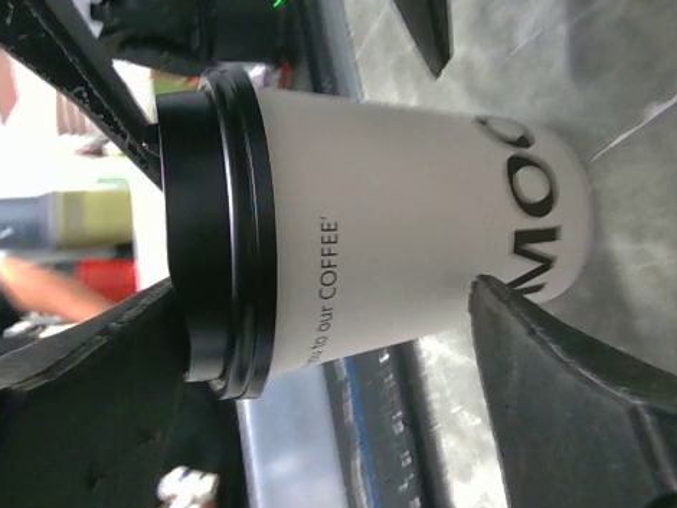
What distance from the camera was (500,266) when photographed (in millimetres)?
156

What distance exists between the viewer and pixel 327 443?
0.440 m

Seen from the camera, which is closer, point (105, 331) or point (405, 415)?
point (105, 331)

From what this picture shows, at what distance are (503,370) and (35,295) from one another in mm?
1180

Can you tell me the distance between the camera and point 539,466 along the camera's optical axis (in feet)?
0.321

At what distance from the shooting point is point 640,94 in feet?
0.487

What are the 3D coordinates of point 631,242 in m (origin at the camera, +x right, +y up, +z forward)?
(0.083, 0.003, 0.157)

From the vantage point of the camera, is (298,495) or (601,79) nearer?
(601,79)

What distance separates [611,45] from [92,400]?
0.515ft

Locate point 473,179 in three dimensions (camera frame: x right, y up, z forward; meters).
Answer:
(0.036, 0.020, 0.150)

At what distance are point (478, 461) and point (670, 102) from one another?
166 millimetres

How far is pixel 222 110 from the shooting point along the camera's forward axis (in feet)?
0.428

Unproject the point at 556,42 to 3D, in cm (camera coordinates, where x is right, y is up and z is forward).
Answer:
(7.1, 6.8, 17.6)

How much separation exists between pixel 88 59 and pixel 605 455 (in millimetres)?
126

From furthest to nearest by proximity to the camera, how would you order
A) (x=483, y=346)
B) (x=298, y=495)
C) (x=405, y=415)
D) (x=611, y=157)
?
(x=298, y=495) > (x=405, y=415) > (x=611, y=157) > (x=483, y=346)

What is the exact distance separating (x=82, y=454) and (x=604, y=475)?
0.076 meters

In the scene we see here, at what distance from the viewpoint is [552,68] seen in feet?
0.587

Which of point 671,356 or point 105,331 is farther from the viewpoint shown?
point 671,356

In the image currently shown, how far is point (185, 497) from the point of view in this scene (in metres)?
0.920

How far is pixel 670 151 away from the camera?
5.58 inches

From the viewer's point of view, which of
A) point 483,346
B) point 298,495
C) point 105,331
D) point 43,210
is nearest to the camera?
point 105,331

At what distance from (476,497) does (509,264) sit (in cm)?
13.8

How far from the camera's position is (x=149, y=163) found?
0.147m
